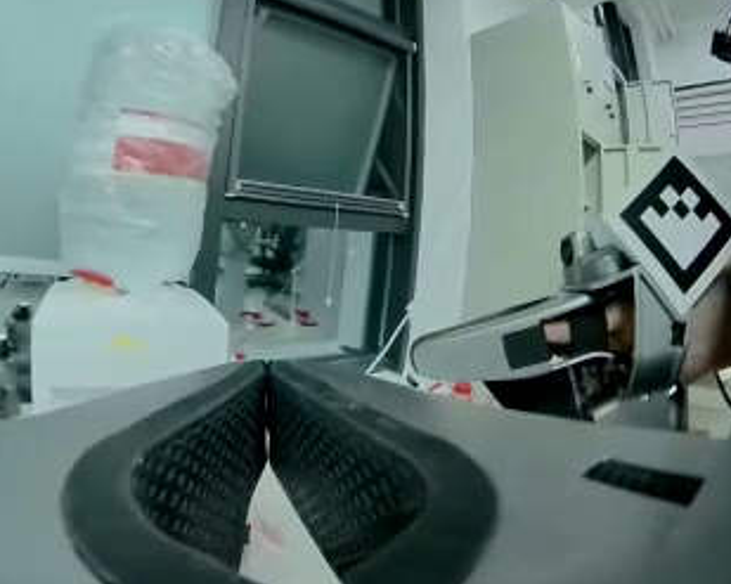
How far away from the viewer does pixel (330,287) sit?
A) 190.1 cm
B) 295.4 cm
A)
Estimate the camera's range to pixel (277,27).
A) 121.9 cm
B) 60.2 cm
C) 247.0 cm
A)
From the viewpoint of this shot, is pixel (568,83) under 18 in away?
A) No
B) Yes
A)
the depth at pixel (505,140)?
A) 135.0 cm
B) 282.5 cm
A)
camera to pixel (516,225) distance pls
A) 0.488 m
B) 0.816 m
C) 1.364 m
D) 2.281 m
C)
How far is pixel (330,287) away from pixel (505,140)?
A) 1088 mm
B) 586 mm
A)
